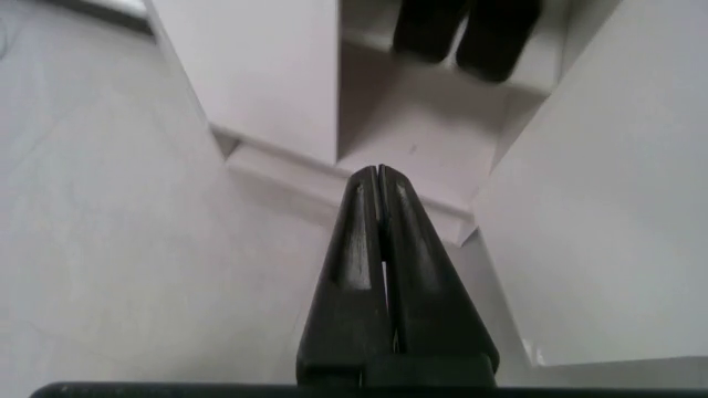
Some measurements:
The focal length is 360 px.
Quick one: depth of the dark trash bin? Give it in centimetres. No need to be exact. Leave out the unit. Not visible.
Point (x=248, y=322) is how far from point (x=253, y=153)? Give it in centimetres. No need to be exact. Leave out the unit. 37
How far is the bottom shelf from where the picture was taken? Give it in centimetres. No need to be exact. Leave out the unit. 72
